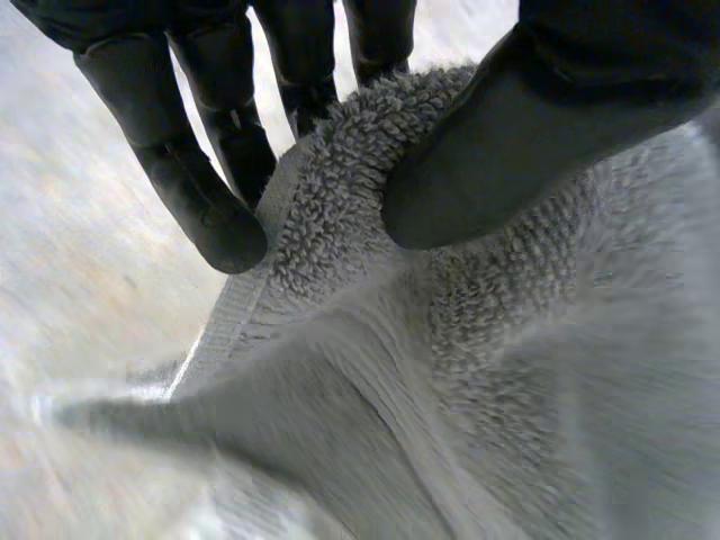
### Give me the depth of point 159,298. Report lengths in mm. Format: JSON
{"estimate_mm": 606}

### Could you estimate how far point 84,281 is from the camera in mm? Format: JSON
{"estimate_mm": 614}

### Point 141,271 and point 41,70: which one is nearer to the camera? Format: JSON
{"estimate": "point 141,271"}

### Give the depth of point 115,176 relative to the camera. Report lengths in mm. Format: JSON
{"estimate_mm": 664}

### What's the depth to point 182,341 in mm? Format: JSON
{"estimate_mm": 586}

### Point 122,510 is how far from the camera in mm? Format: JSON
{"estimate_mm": 509}

